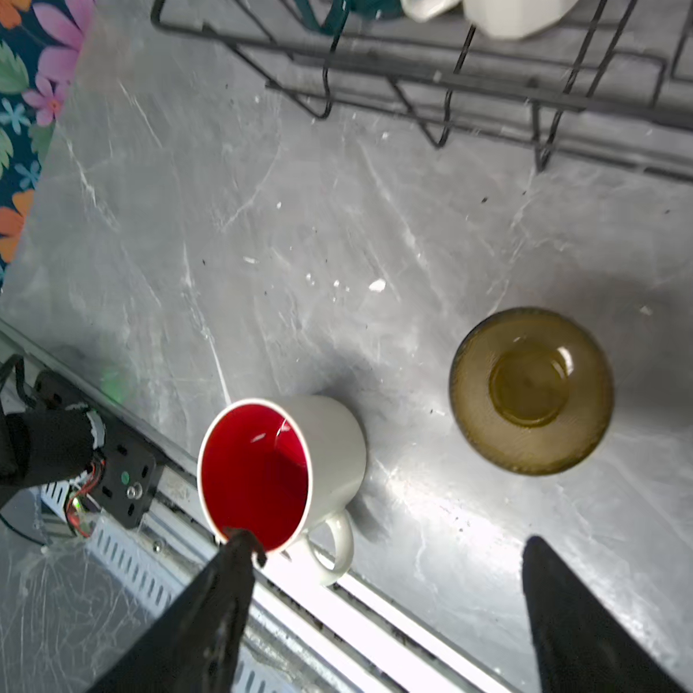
### If the red-inside white mug at pixel (x=284, y=453) stays put, which way does the rack at pixel (x=681, y=92) go to reach it, right or left? Format: JSON
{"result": "left"}

### Image-space vertical direction of the red-inside white mug at pixel (x=284, y=453) relative to the rack at pixel (x=681, y=92): up or down? Format: JSON
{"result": "down"}

